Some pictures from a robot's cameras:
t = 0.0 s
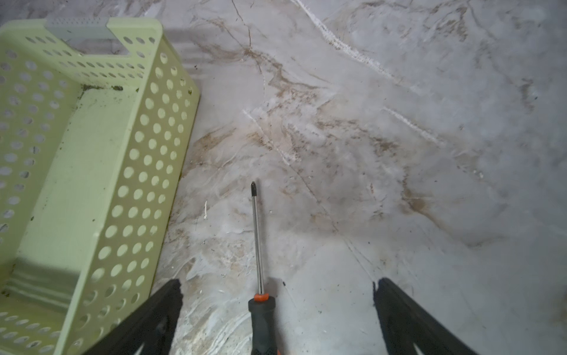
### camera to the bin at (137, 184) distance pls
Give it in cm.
Roughly 17.3cm from the viewpoint.

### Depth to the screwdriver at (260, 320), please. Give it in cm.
17.1cm or so.

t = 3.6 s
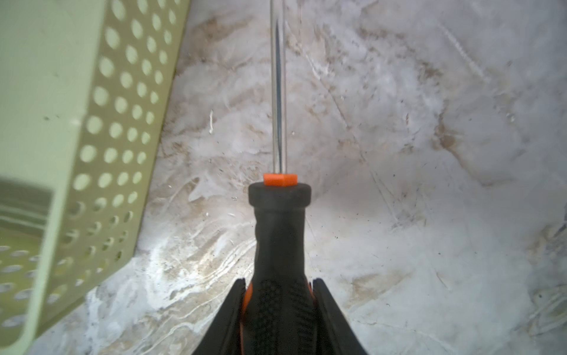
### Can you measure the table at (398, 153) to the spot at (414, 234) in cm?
About 7.2cm.

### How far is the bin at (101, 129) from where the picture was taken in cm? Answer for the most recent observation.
Approximately 11.2cm.

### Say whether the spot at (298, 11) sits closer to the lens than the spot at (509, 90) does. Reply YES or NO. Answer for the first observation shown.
NO

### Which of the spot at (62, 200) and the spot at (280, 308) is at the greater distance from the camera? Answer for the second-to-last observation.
The spot at (62, 200) is farther.

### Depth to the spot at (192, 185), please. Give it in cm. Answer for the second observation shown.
Roughly 17.9cm from the viewpoint.

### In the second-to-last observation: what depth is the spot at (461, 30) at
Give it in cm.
22.1cm.

